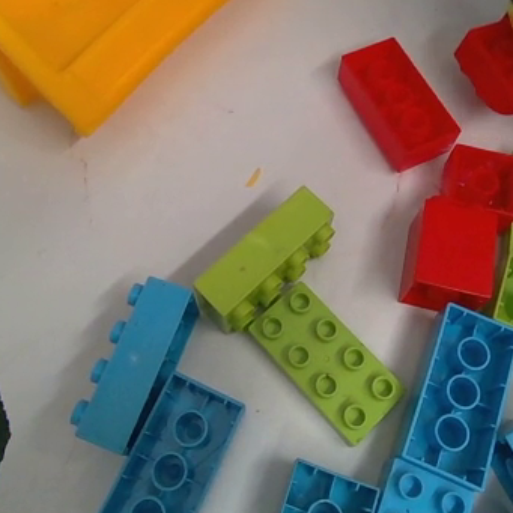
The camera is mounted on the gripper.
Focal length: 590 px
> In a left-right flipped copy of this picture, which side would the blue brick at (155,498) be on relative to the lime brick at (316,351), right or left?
Right
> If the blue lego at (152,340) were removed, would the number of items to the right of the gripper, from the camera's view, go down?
No
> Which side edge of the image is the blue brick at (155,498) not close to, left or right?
Right
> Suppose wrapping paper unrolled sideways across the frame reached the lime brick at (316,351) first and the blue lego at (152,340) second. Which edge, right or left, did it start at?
Right
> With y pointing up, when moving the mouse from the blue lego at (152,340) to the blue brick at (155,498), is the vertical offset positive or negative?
Negative
